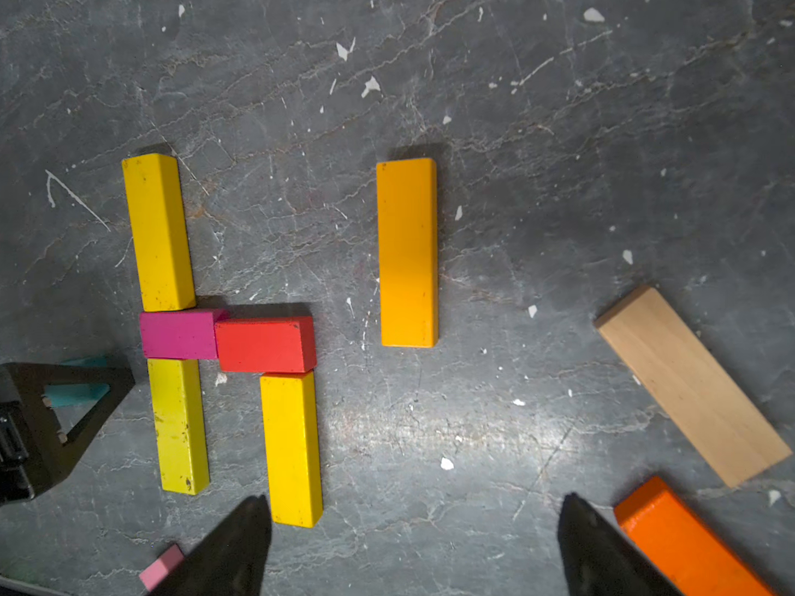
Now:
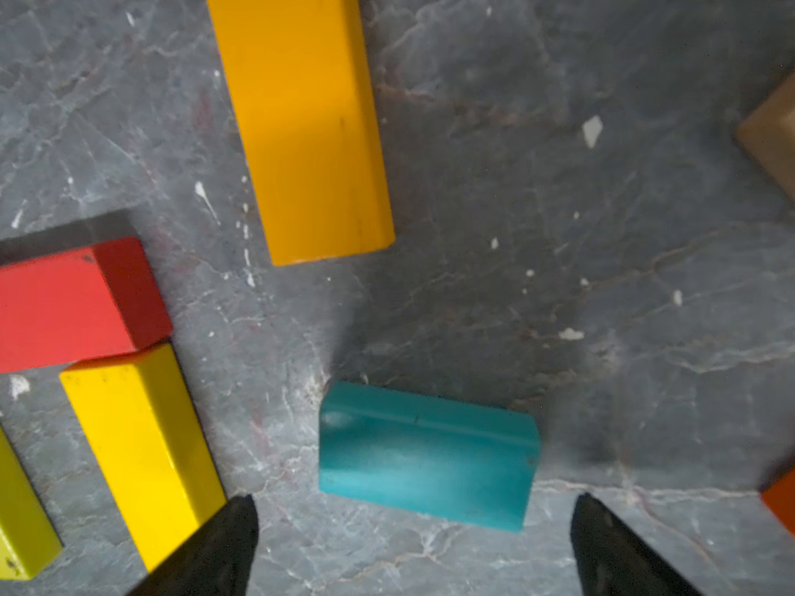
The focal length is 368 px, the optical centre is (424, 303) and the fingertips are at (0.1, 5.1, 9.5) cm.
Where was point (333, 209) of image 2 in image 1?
[414, 326]
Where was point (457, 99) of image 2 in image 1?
[474, 286]
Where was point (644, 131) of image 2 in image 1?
[555, 315]
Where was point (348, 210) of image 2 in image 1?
[420, 328]
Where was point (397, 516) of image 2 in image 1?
[416, 491]
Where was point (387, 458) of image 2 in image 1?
[416, 456]
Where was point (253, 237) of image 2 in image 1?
[369, 327]
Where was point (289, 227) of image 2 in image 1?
[393, 329]
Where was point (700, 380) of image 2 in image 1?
[581, 438]
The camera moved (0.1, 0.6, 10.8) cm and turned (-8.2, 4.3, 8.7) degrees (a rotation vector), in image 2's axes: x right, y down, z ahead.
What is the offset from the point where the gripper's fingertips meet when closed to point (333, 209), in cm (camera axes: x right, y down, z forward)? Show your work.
Match in image 1: (414, 326)
Lens distortion: small, but non-square pixels can throw off triangulation
Depth ≈ 8.5 cm
Right of the camera ≈ -2.1 cm
Down from the camera ≈ -2.0 cm
From the fingertips = (right, down, depth) - fingertips = (-2.1, -2.0, 8.5) - (0.1, 5.1, 9.5) = (-2.2, -7.1, -1.0) cm
Is that point where the fingertips would close? no
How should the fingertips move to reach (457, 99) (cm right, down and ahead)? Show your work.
Match in image 1: (474, 286)
Lens distortion: small, but non-square pixels can throw off triangulation
Depth ≈ 8.8 cm
Right of the camera ≈ 0.8 cm
Down from the camera ≈ -4.6 cm
From the fingertips = (right, down, depth) - fingertips = (0.8, -4.6, 8.8) - (0.1, 5.1, 9.5) = (0.7, -9.7, -0.7) cm
Is that point where the fingertips would close? no
